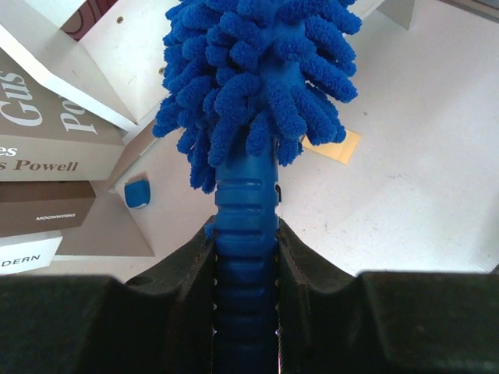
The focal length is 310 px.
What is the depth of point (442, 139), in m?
0.423
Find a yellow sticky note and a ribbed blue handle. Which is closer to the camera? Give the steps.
Yellow sticky note: pixel (340, 152), depth ~ 46.3 cm
Ribbed blue handle: pixel (245, 317), depth ~ 10.2 cm
Depths: 10.2 < 46.3
Closer to the camera: ribbed blue handle
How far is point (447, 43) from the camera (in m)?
0.449
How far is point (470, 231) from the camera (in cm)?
38.9
